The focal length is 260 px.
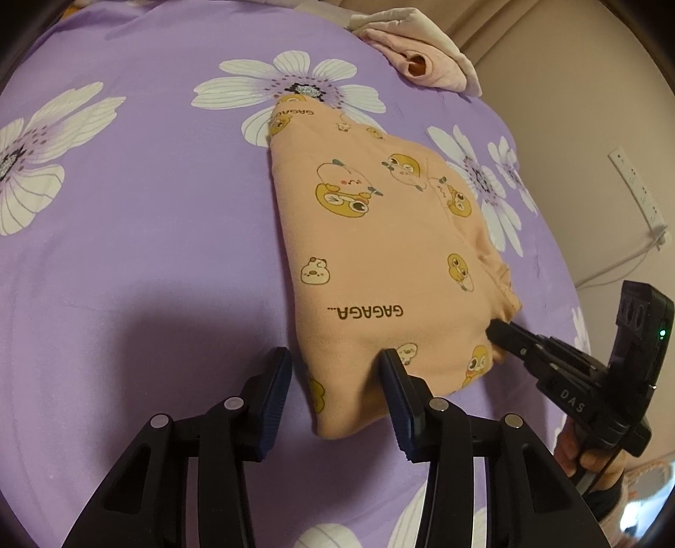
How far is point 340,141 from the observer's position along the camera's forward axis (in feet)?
0.566

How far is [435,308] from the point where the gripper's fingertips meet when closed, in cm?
5.9

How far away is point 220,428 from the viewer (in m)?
0.063

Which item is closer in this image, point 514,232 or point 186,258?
point 186,258

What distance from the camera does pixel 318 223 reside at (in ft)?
0.423

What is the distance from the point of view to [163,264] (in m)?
0.102

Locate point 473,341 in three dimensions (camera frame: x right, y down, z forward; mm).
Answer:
(87, 33, 147)

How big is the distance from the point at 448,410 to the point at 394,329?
0.169ft

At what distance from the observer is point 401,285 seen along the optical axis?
0.130m

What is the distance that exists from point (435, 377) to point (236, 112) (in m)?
0.250

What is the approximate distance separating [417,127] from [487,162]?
241 millimetres

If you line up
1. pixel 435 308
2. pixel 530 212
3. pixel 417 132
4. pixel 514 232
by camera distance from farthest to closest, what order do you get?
pixel 530 212, pixel 514 232, pixel 417 132, pixel 435 308

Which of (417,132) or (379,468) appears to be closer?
(379,468)

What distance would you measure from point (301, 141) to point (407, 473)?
0.212 m

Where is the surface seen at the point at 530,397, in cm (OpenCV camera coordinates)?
(19.6, 10.9, 19.2)

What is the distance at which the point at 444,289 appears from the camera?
0.466 ft

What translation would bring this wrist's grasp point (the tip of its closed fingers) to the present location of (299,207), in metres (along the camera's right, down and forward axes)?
(-0.019, -0.078, 0.002)

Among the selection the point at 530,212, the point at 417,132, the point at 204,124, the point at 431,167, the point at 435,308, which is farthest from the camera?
the point at 530,212

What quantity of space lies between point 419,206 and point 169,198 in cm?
16.6

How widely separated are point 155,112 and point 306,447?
0.257 metres

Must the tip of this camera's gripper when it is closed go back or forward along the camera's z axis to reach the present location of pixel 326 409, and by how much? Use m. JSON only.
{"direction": "back", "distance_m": 0.028}

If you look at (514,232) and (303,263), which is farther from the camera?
(514,232)

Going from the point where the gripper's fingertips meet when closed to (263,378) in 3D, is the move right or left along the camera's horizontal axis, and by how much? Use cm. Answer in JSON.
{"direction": "left", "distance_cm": 2.7}

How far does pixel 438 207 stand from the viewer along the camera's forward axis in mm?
196

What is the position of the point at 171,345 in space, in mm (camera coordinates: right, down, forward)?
(-69, 24, 91)

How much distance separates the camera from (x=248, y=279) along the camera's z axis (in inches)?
4.70

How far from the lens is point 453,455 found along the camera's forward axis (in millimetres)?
53
